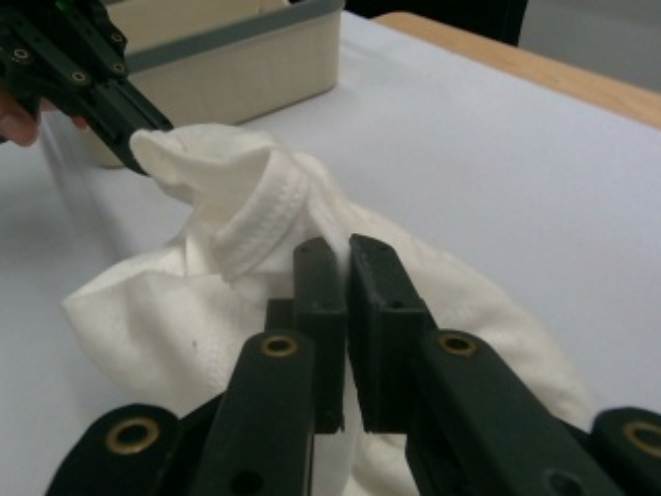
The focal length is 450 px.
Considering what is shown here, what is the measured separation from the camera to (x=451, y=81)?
44.0 cm

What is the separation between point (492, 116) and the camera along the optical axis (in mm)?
391

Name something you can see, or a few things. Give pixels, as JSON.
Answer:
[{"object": "cloth", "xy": [203, 311]}]

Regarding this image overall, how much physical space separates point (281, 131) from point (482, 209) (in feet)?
0.60

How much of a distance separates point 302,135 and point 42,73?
0.718ft

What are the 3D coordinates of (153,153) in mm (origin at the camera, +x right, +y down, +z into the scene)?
(-65, -35, 162)

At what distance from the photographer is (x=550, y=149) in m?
0.35

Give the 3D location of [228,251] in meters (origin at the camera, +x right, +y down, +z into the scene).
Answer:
(-0.027, 0.001, 0.116)

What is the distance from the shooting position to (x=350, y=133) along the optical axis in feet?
1.26

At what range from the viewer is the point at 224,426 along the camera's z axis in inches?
2.05

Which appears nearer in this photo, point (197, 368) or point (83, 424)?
point (197, 368)

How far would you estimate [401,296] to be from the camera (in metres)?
0.08

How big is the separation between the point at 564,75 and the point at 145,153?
1.529ft

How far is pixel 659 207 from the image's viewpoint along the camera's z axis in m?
0.30

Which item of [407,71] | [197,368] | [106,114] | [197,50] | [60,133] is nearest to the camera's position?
[197,368]

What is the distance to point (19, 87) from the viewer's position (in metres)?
0.19

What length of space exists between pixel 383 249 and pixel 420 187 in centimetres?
23.8

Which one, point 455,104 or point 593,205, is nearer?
point 593,205
